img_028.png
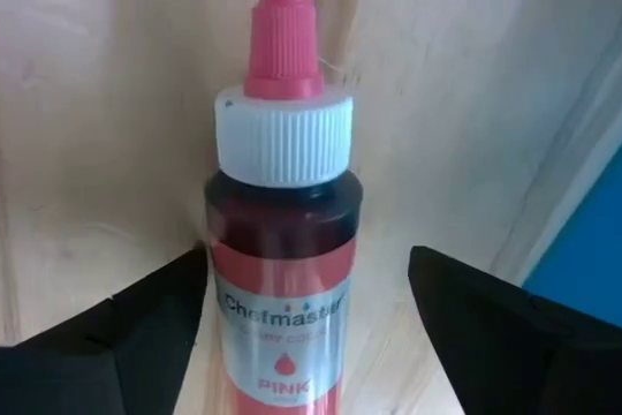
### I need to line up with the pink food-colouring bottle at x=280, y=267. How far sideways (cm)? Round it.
1 cm left

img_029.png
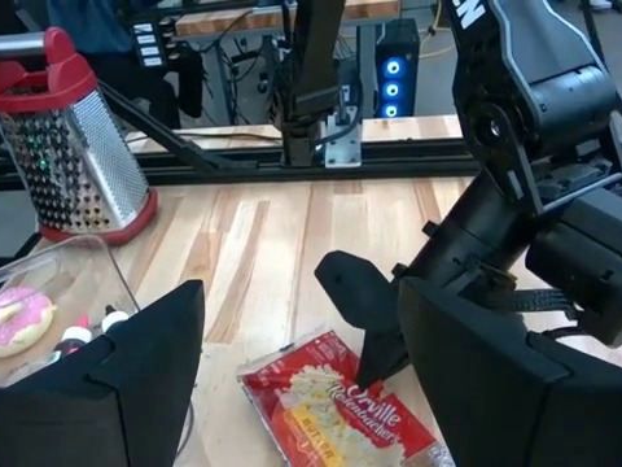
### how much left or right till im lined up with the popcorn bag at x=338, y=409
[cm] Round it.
4 cm right

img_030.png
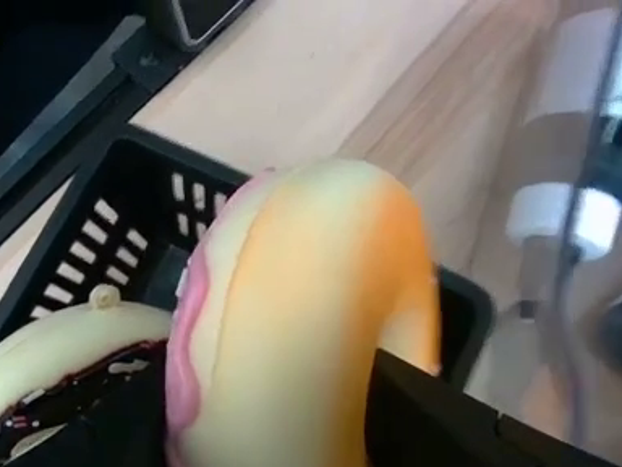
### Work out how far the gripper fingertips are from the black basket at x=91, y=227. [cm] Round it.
9 cm

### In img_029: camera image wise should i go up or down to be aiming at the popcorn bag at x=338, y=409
down

